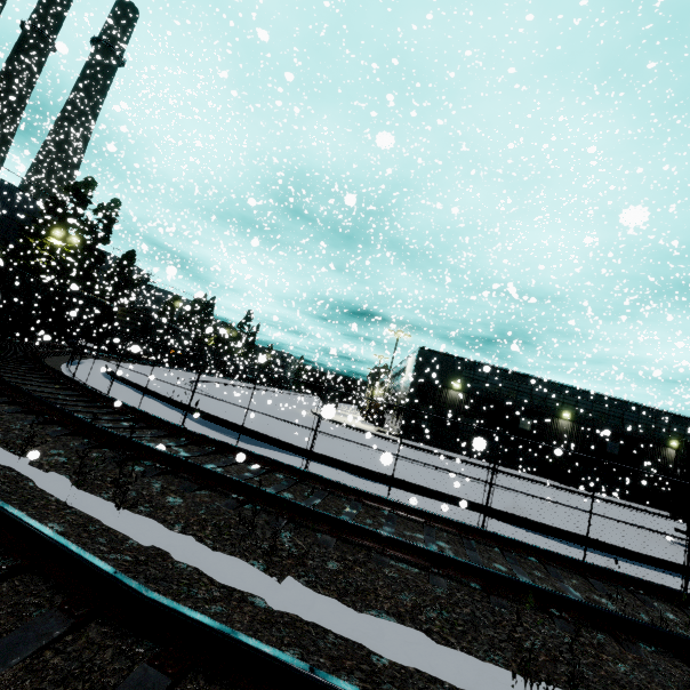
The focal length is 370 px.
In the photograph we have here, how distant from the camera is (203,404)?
52.0ft

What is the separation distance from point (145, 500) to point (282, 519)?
1.73 m

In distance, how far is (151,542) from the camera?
149 inches

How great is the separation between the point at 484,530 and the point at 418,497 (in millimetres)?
3282

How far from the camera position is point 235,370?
68.5m

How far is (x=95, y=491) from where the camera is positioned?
15.1ft

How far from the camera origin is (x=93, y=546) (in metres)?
3.27

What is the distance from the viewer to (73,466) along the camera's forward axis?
513 cm

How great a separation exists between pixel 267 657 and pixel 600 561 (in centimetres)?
917

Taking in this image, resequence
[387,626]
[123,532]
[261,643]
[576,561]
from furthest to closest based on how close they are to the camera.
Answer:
1. [576,561]
2. [123,532]
3. [387,626]
4. [261,643]

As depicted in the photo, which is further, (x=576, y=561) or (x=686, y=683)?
(x=576, y=561)

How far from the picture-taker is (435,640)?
340 cm

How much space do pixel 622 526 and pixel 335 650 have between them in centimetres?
1576

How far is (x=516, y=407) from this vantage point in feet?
101

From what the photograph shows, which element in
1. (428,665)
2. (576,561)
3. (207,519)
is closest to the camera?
(428,665)

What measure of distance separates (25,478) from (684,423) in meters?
41.8

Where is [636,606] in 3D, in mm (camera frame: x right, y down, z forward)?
(4321, 3869, 5430)

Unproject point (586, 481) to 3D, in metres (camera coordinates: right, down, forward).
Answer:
(19.78, 11.21, 29.89)

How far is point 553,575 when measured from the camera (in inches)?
227

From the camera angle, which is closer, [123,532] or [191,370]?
[123,532]

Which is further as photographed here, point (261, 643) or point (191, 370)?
point (191, 370)

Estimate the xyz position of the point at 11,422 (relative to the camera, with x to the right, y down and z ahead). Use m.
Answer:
(-5.64, 1.32, 6.28)

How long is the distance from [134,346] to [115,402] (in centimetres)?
214
